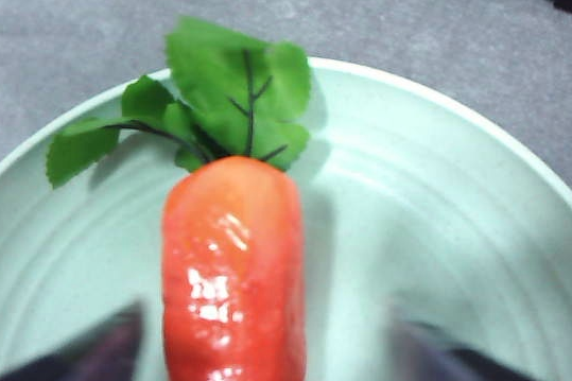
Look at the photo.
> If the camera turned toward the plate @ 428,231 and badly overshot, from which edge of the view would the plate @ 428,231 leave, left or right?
left
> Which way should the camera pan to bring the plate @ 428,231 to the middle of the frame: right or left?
right
